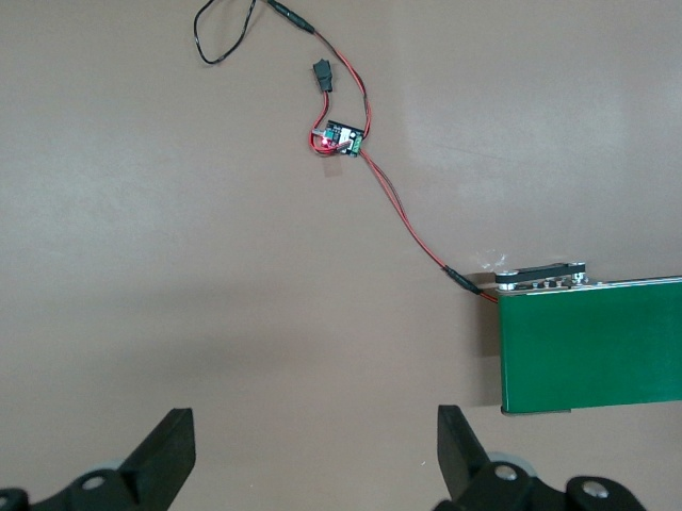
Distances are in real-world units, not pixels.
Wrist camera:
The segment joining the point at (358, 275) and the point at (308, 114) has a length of 0.221 m.
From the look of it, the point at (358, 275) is 0.558 m from the camera.
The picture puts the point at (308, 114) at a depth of 0.535 m.
